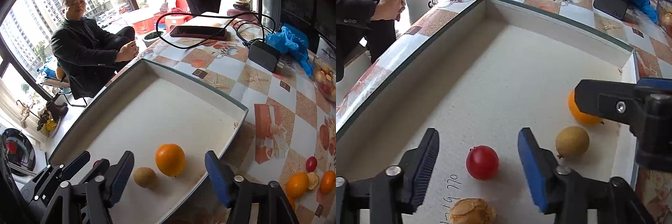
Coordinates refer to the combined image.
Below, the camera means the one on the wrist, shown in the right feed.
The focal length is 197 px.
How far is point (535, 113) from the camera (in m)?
0.165
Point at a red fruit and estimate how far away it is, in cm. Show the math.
Position in the image: (482, 163)
Opposite edges: (465, 163), (499, 163)
Apparent size = 499 − 465 = 34 px
Real size ≈ 2.2 cm
Depth = focal length × real size ÷ apparent size = 197 × 2.2 ÷ 34 = 12.7 cm
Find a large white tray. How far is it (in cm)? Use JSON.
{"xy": [514, 70], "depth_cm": 19.8}
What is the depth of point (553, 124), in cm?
15.7
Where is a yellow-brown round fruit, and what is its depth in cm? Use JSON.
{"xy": [572, 142], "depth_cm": 12.3}
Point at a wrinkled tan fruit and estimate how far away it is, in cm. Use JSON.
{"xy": [472, 217], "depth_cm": 9.4}
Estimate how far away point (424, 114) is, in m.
0.165
